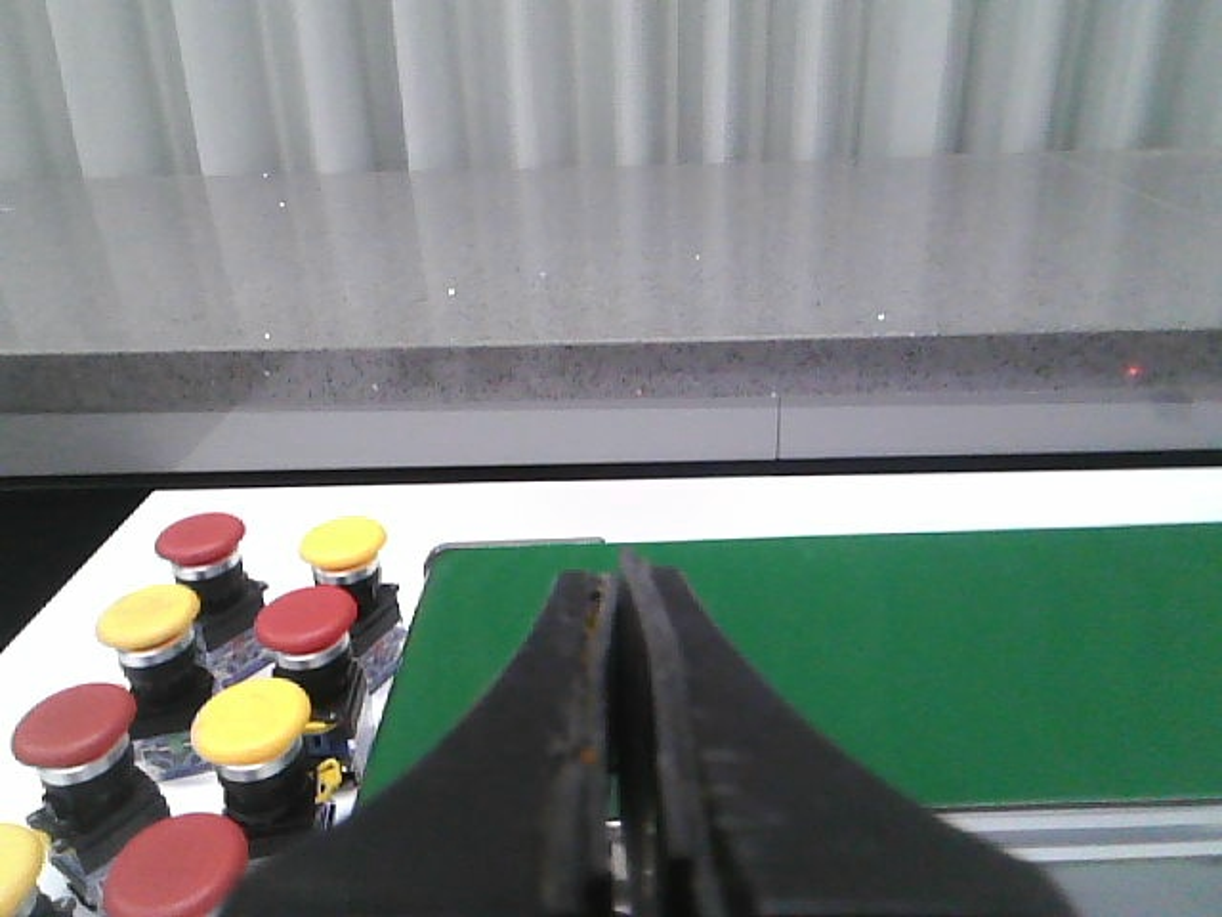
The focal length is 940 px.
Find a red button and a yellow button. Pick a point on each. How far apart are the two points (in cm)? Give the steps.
Red button: pixel (180, 868), depth: about 26.5 cm
Yellow button: pixel (252, 721), depth: about 31.8 cm
Difference in the image plane: about 2.4 cm
Depth difference = 31.8 - 26.5 = 5.3 cm
Total distance = sqrt(difference in the image plane^2 + depth difference^2) = sqrt(2.4^2 + 5.3^2) = 5.8 cm
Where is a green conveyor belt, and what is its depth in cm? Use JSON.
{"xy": [990, 667], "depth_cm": 33.8}
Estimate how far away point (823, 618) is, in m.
0.367
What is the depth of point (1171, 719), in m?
0.311
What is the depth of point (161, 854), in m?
0.269
